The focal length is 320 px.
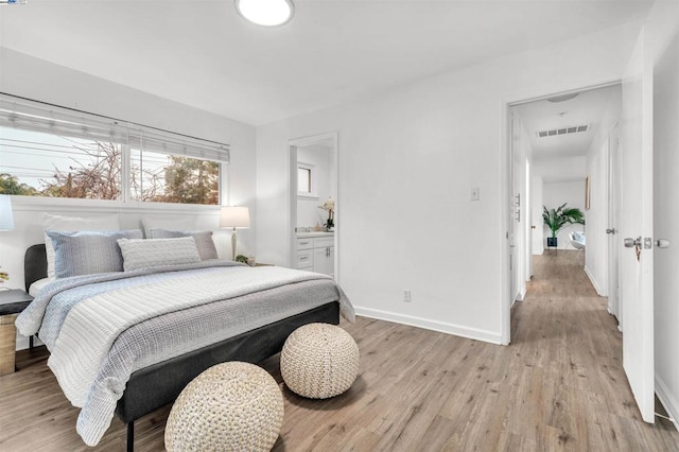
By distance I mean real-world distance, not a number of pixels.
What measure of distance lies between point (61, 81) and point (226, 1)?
76.5 inches

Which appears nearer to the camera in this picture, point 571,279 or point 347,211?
point 347,211

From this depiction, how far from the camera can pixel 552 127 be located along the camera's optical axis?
483 cm

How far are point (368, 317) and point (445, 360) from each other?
1.18m

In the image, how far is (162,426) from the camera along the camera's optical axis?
1.67 meters

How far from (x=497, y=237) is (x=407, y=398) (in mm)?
1573

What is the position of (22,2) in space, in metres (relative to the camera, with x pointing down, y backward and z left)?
(-1.34, -1.93, 1.91)

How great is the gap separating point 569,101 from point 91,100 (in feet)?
16.4

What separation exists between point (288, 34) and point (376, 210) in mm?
1839

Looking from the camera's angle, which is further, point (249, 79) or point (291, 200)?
point (291, 200)

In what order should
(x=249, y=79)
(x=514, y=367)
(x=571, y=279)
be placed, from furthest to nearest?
(x=571, y=279), (x=249, y=79), (x=514, y=367)

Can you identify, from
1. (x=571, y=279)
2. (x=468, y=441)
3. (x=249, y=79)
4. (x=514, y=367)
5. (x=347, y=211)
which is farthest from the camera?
(x=571, y=279)

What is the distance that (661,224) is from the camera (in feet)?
6.16

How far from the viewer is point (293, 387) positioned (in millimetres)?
1867

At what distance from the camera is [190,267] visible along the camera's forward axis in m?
2.75

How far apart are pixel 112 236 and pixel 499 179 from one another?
331 cm

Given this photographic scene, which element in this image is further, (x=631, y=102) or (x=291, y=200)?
(x=291, y=200)

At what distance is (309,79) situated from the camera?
3.10 metres

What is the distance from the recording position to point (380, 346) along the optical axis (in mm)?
2686

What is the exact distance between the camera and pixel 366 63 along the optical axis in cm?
279

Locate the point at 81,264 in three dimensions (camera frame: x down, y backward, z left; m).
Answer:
(0.29, -2.43, 1.96)

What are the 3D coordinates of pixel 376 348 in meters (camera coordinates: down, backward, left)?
(1.01, -2.64, -0.30)

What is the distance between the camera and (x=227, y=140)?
4258 millimetres
